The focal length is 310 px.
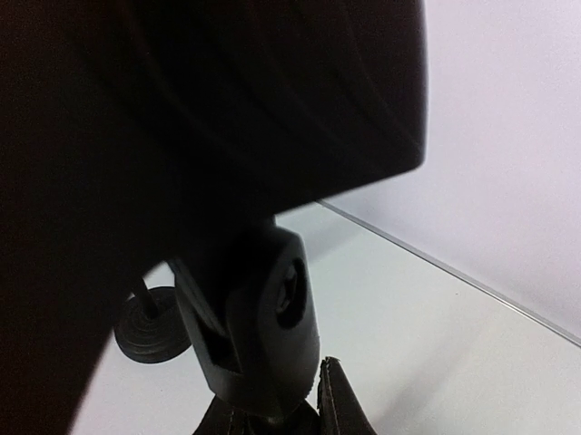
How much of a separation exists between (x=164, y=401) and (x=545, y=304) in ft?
1.469

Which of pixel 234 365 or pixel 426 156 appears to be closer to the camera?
pixel 234 365

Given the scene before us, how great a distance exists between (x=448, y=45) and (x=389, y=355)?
34.0 cm

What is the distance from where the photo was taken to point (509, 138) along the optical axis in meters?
0.267

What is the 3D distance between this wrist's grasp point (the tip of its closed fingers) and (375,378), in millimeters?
214

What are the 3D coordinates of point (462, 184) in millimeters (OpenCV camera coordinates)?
(219, -41, 340)

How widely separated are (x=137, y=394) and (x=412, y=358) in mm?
280

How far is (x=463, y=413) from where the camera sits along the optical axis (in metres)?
0.211

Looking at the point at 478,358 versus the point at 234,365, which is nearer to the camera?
the point at 234,365

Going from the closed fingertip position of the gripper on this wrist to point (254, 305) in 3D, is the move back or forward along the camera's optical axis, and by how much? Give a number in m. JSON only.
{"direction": "back", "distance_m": 0.045}

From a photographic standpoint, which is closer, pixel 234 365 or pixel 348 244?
pixel 234 365

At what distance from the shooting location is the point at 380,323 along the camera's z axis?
31.7 centimetres

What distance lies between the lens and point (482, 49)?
0.249m

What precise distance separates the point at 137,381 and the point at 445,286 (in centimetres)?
37.3

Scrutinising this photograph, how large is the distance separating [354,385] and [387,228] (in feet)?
0.908

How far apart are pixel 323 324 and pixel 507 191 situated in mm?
258

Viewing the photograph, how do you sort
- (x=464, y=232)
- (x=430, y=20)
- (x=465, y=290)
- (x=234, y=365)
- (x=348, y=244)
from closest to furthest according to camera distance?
(x=234, y=365)
(x=430, y=20)
(x=465, y=290)
(x=464, y=232)
(x=348, y=244)

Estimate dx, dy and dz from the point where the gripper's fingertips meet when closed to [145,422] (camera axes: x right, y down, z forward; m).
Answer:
(-0.130, 0.142, 0.138)

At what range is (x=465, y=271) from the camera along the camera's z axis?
0.378 metres

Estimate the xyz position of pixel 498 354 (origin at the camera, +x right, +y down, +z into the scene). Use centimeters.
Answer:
(22.5, 14.4, 25.2)

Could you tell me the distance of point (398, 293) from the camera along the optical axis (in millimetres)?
351

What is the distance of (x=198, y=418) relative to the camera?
0.239m

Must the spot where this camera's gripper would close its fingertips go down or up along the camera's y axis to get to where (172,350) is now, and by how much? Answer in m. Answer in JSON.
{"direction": "down", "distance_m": 0.088}

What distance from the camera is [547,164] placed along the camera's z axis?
23.9 centimetres

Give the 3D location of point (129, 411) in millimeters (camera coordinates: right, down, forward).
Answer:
(-152, 191, 240)

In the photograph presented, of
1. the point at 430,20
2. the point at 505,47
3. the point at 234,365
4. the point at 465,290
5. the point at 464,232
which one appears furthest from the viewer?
the point at 464,232

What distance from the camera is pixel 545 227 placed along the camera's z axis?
26.3 cm
